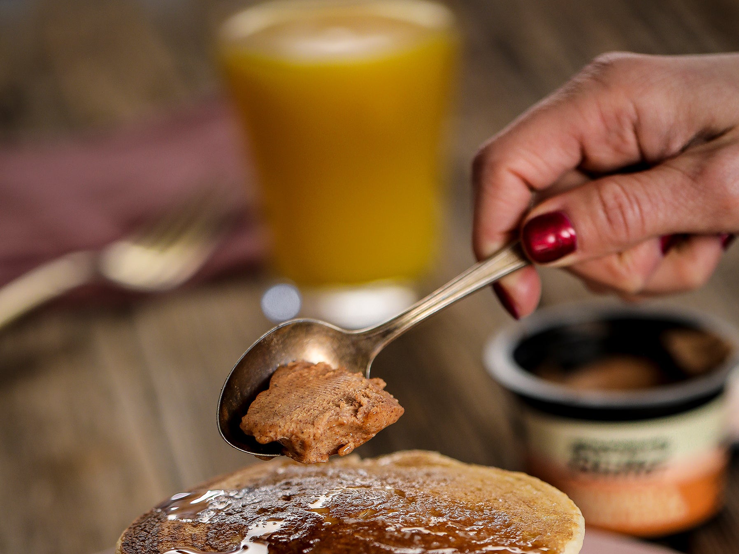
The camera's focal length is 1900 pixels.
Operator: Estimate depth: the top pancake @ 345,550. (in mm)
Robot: 444 mm
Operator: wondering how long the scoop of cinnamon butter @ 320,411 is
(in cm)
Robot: 3.9 cm
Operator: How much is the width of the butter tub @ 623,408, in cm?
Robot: 8.4 cm
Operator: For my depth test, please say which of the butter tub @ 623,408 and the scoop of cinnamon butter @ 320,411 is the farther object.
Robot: The butter tub
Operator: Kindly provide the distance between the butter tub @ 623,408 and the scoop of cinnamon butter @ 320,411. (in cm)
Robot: 14.5 cm
